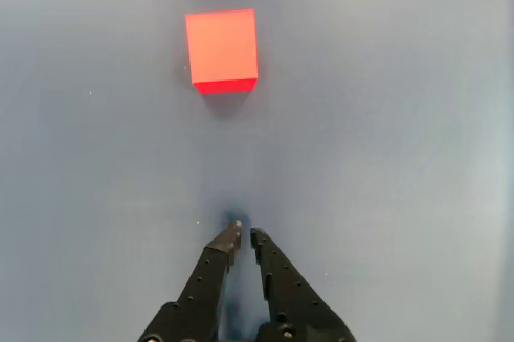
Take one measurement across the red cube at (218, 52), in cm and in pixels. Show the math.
Actual size ≈ 3.1 cm
Edge pixels: (189, 54), (256, 50)
Size in pixels = √((256 − 189)² + (54 − 50)²) = 67 px
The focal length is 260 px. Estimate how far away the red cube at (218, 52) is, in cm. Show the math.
Depth = focal length × actual size ÷ size in pixels = 260 × 3.1 ÷ 67 = 12.0 cm
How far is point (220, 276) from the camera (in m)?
0.10
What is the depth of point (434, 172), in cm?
15.7
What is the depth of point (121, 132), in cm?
15.5
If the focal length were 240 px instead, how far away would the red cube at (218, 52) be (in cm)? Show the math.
Depth = focal length × actual size ÷ size in pixels = 240 × 3.1 ÷ 67 = 11.1 cm
